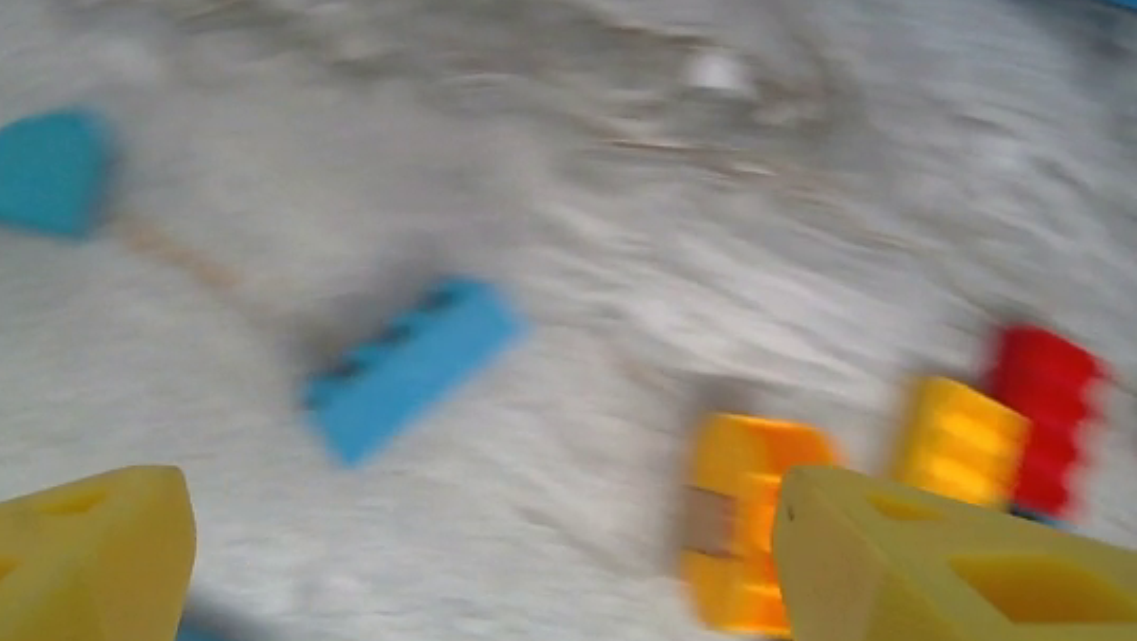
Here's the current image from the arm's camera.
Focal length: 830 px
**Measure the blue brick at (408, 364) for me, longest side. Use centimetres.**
roughly 6.1 centimetres

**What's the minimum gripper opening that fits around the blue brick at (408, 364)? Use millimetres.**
roughly 25 millimetres

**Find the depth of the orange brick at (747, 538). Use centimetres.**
roughly 23.7 centimetres

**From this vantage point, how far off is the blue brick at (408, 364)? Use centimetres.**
roughly 22.6 centimetres

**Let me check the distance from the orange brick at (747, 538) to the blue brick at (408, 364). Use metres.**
roughly 0.110 metres

